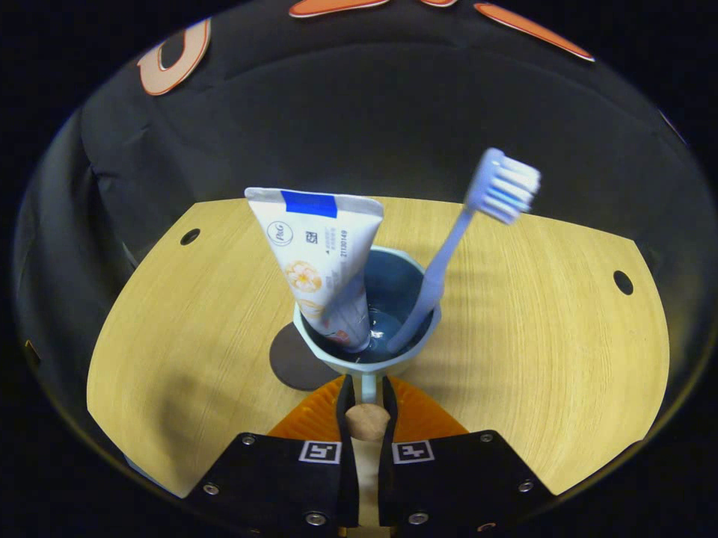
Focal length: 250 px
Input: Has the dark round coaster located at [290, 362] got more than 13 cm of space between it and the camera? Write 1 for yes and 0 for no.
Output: 1
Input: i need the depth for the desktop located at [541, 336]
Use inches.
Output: 7.8 in.
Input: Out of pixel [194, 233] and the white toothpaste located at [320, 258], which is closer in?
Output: The white toothpaste located at [320, 258].
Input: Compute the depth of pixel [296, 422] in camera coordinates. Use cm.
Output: 8.1 cm.
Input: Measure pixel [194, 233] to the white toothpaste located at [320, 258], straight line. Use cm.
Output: 48.3 cm.
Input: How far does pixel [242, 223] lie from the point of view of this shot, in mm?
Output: 398 mm.
